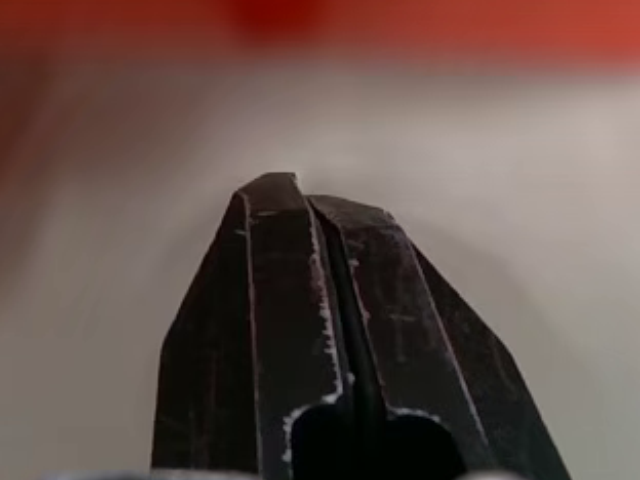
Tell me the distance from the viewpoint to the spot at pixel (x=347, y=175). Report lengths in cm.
11.0 cm.
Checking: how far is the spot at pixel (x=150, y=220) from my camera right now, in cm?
10.4 cm.
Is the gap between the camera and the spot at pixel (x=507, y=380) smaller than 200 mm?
Yes.
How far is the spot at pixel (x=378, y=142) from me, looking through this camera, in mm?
111 mm.
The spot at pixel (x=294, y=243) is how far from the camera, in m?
0.075 m.
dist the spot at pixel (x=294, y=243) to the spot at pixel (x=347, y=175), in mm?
37 mm.
